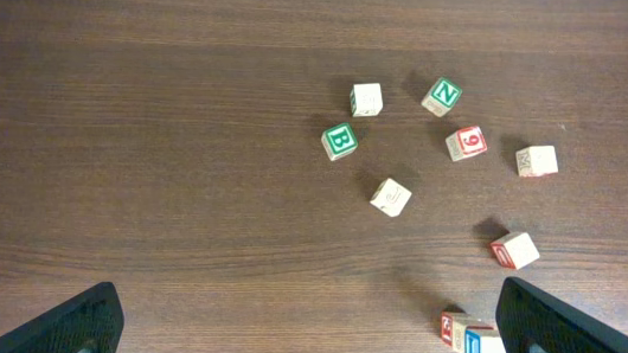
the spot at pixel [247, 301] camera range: 42cm
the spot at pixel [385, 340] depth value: 42cm
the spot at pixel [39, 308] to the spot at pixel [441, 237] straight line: 44cm
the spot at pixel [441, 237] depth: 45cm
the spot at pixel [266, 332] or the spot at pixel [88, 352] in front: the spot at pixel [88, 352]
